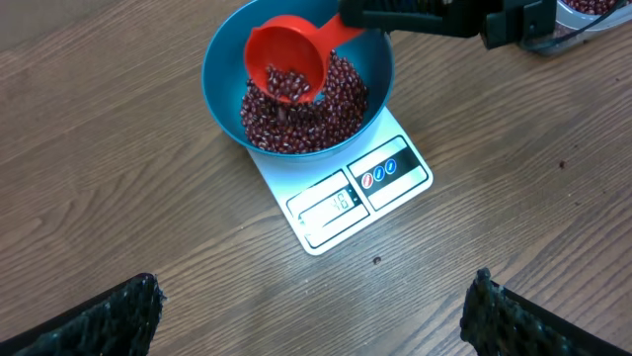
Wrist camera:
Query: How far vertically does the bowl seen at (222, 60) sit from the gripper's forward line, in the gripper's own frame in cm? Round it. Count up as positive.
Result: +4
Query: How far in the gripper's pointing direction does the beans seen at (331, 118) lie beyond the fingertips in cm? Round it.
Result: 24
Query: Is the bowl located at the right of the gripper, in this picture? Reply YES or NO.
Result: NO.
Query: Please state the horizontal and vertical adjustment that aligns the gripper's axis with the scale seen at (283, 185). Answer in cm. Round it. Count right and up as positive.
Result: -3, -8
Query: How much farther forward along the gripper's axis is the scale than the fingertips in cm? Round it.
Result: 22
